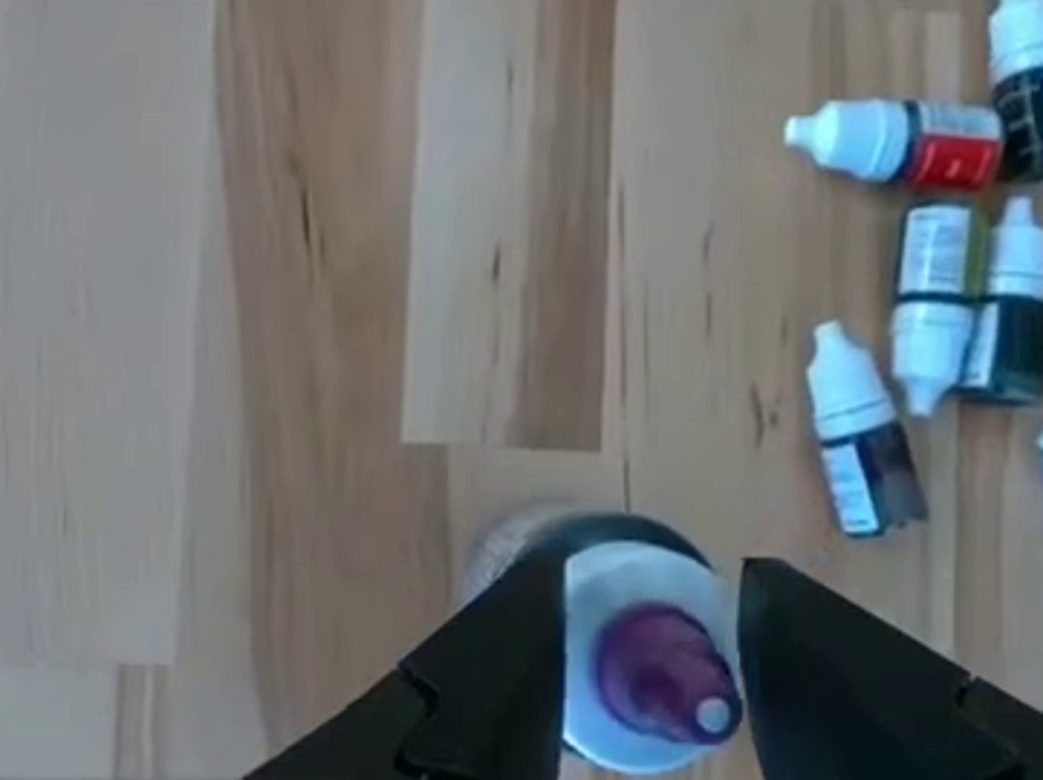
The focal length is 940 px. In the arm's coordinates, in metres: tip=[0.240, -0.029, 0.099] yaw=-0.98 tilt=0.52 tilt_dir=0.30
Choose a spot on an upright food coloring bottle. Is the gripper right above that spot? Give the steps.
Upright food coloring bottle: at (648, 680)
Going straight down, the gripper lands at: (670, 606)
Offset right in the picture ≈ -0.004 m
Offset up in the picture ≈ -0.007 m
Picture right, in the arm's axes = (cos(yaw), sin(yaw)) = (cos(-0.98), sin(-0.98)) = (0.557, -0.830)
Picture up, in the arm's axes = (-sin(yaw), cos(yaw)) = (0.830, 0.557)
Move = offset right × picture right + offset up × picture up = -0.004 × (0.557, -0.830) + (-0.007) × (0.830, 0.557) = (-0.008, -0.001) m
Goal = tip + move = (0.240, -0.029) + (-0.008, -0.001) = (0.232, -0.030) m
Distance to move = √((-0.008)² + (-0.001)²) = 0.008 m
Lined up (within 0.02 m)? 0.008 < 0.02, so yes
